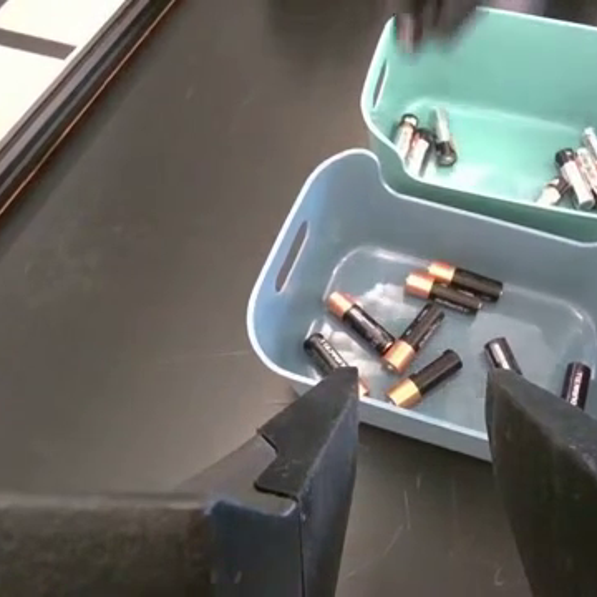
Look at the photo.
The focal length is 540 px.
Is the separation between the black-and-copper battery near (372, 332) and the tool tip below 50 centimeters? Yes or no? yes
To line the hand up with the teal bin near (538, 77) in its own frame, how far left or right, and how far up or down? right: 11.3 centimeters and up: 7.9 centimeters
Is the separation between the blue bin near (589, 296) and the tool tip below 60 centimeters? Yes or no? yes
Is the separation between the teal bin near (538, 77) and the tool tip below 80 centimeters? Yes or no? yes
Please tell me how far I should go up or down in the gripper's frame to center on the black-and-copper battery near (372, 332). down: 6.9 centimeters
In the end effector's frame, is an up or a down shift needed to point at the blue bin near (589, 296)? down
